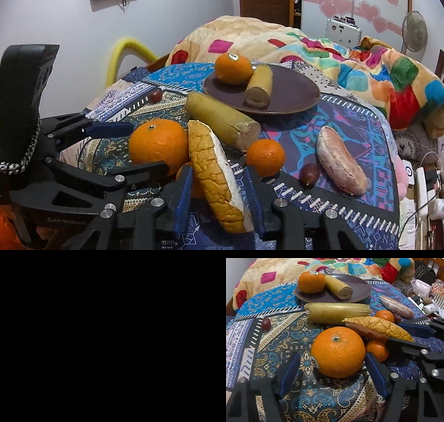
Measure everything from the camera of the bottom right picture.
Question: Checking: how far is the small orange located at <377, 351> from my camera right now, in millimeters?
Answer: Roughly 121 millimeters

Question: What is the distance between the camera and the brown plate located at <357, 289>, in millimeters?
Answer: Roughly 274 millimeters

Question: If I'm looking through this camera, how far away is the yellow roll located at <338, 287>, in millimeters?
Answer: Roughly 219 millimeters

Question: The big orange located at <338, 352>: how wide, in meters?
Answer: Roughly 0.054 meters

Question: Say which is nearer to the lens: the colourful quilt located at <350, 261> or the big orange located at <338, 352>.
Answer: The big orange

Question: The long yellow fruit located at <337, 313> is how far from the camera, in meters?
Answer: Roughly 0.170 meters

